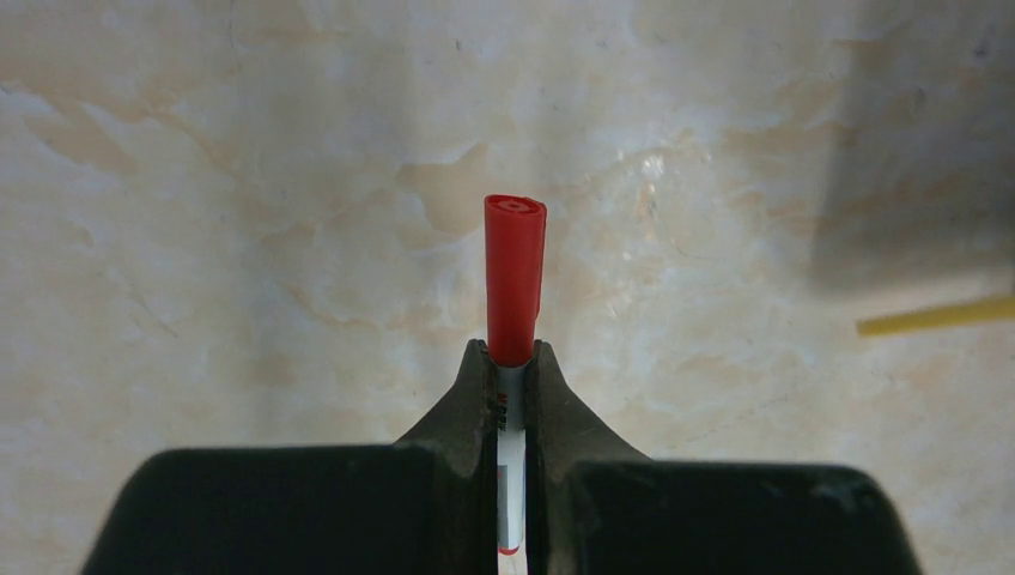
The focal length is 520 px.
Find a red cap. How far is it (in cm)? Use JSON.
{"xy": [516, 215], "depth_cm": 9.7}
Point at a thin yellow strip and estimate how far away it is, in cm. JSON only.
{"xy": [921, 322], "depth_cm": 19.3}
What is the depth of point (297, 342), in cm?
19.0
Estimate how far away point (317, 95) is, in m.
0.157
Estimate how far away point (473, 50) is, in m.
0.158
